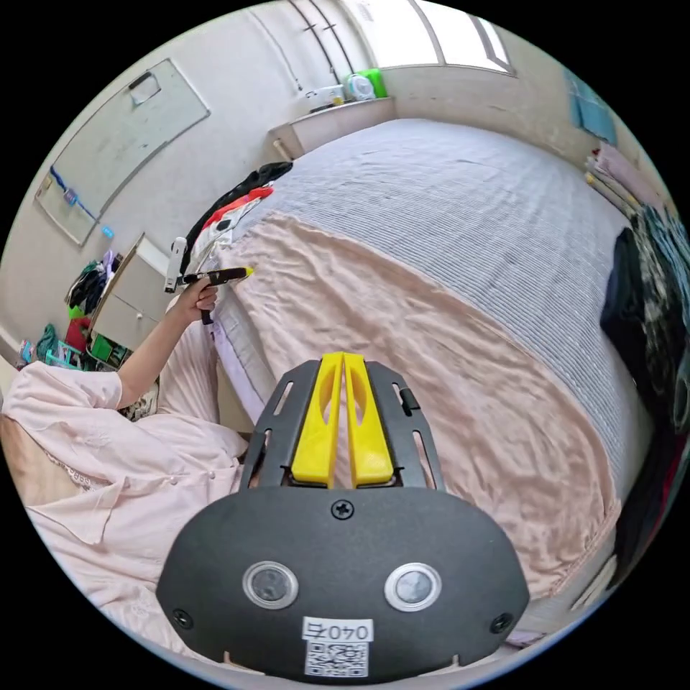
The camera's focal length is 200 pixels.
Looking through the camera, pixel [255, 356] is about 14.5 in away.
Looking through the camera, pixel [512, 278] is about 11.0 in away.
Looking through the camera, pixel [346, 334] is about 12.1 in away.
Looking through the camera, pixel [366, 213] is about 17.3 in away.
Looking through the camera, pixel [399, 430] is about 2.8 in away.
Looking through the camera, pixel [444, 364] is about 9.7 in away.
